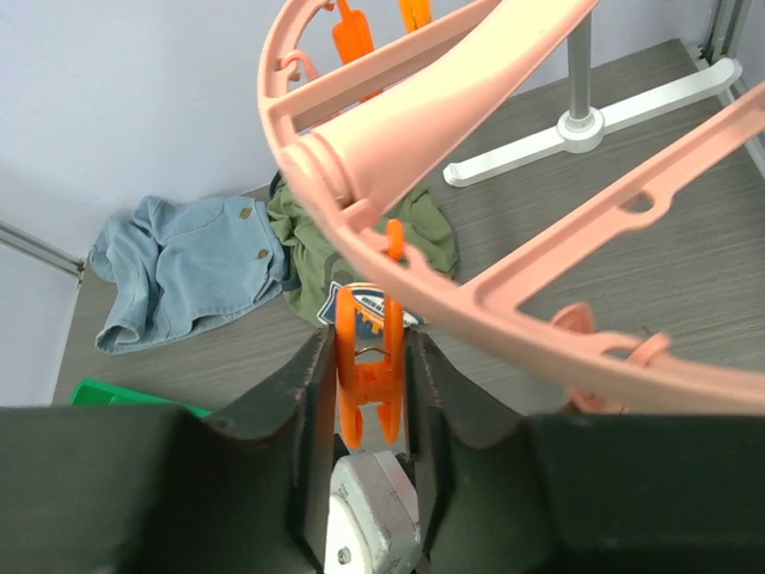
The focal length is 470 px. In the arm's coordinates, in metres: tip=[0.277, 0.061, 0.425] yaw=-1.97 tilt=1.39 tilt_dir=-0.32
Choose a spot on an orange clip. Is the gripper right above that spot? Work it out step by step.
Orange clip: pixel (365, 383)
Spot straight below the gripper: (375, 343)
Error right in the picture ≈ -0.002 m
Error up in the picture ≈ -0.014 m
Picture right, in the arm's axes = (cos(yaw), sin(yaw)) = (cos(-1.97), sin(-1.97)) = (-0.389, -0.921)
Picture up, in the arm's axes = (-sin(yaw), cos(yaw)) = (0.921, -0.389)
Move = error right * picture right + error up * picture up = -0.002 * (-0.389, -0.921) + (-0.014) * (0.921, -0.389) = (-0.012, 0.007) m
Goal = tip + move = (0.277, 0.061) + (-0.012, 0.007) = (0.265, 0.068) m
Length of the move = sqrt((-0.012)^2 + 0.007^2) = 0.014 m
Lined up (within 0.02 m)? 0.014 < 0.02, so yes
